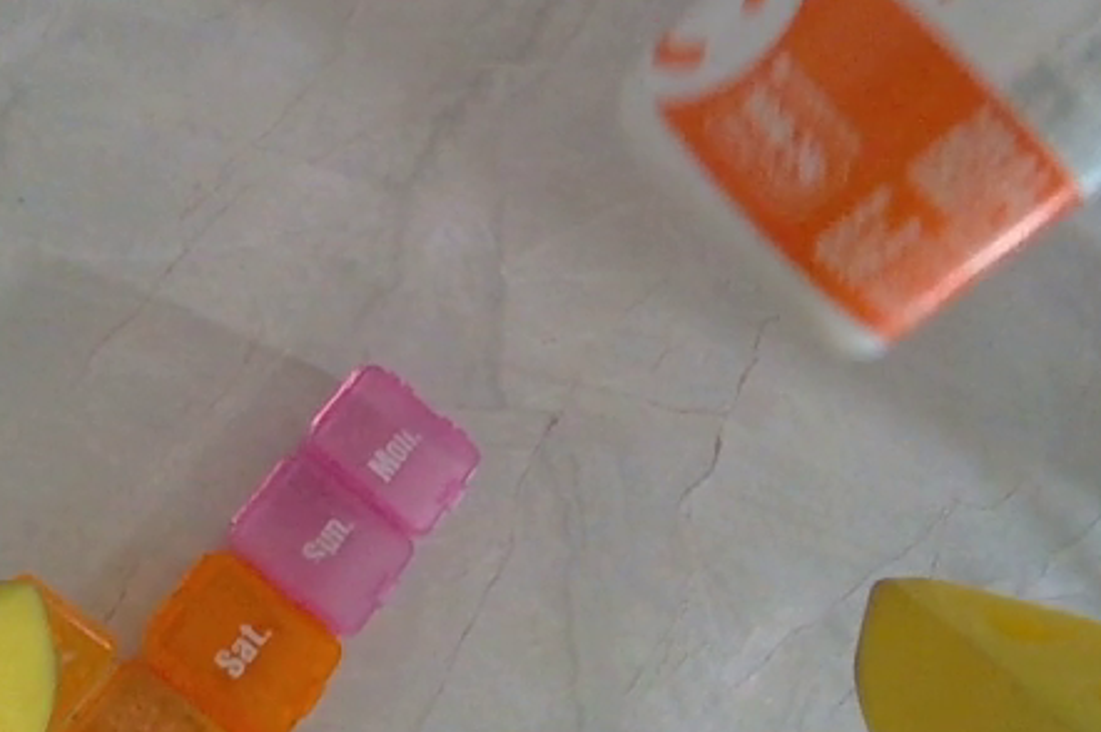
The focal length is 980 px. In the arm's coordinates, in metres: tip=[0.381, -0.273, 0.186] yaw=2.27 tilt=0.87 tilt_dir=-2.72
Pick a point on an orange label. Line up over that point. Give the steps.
Orange label: pixel (868, 150)
Going straight down, the gripper lands at: (259, 642)
Offset right in the picture: about 0.031 m
Offset up in the picture: about 0.041 m
Picture right, in the arm's axes = (cos(yaw), sin(yaw)) = (cos(2.27), sin(2.27)) = (-0.644, 0.765)
Picture up, in the arm's axes = (-sin(yaw), cos(yaw)) = (-0.765, -0.644)
Move = offset right * picture right + offset up * picture up = 0.031 * (-0.644, 0.765) + 0.041 * (-0.765, -0.644) = (-0.051, -0.003) m
Goal = tip + move = (0.381, -0.273) + (-0.051, -0.003) = (0.330, -0.276) m
Distance to move = sqrt((-0.051)^2 + (-0.003)^2) = 0.051 m
Lined up before moving (within 0.02 m)? 0.051 >= 0.02, so no
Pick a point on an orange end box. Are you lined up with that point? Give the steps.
Orange end box: pixel (230, 641)
Going straight down, the gripper lands at: (259, 642)
Offset right in the picture: about -0.006 m
Offset up in the picture: about 0.000 m
Picture right, in the arm's axes = (cos(yaw), sin(yaw)) = (cos(2.27), sin(2.27)) = (-0.644, 0.765)
Picture up, in the arm's axes = (-sin(yaw), cos(yaw)) = (-0.765, -0.644)
Move = offset right * picture right + offset up * picture up = -0.006 * (-0.644, 0.765) + 0.000 * (-0.765, -0.644) = (0.004, -0.005) m
Goal = tip + move = (0.381, -0.273) + (0.004, -0.005) = (0.385, -0.278) m
Distance to move = sqrt(0.004^2 + (-0.005)^2) = 0.006 m
Lined up (within 0.02 m)? 0.006 < 0.02, so yes
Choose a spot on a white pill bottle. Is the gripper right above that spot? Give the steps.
White pill bottle: pixel (990, 18)
Going straight down, the gripper lands at: (259, 642)
Offset right in the picture: about 0.036 m
Offset up in the picture: about 0.048 m
Picture right, in the arm's axes = (cos(yaw), sin(yaw)) = (cos(2.27), sin(2.27)) = (-0.644, 0.765)
Picture up, in the arm's axes = (-sin(yaw), cos(yaw)) = (-0.765, -0.644)
Move = offset right * picture right + offset up * picture up = 0.036 * (-0.644, 0.765) + 0.048 * (-0.765, -0.644) = (-0.060, -0.003) m
Goal = tip + move = (0.381, -0.273) + (-0.060, -0.003) = (0.321, -0.276) m
Distance to move = sqrt((-0.060)^2 + (-0.003)^2) = 0.060 m
Lined up (within 0.02 m)? 0.060 >= 0.02, so no
